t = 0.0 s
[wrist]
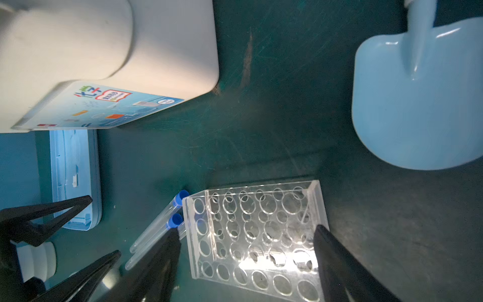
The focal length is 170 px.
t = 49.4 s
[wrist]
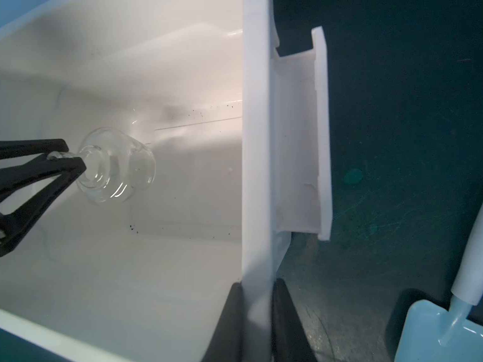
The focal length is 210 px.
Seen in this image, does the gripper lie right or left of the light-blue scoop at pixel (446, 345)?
left
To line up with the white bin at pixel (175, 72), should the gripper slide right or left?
left
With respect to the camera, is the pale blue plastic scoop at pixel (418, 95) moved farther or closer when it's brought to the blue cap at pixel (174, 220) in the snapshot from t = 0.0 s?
farther
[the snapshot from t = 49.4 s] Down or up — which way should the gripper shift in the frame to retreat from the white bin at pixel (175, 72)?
down
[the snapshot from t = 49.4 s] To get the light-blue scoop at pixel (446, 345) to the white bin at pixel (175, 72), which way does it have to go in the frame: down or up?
up
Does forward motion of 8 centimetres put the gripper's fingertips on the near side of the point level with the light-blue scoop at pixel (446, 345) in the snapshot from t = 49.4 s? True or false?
false
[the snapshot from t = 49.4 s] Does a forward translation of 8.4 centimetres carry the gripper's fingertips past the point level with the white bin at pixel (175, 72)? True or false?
false
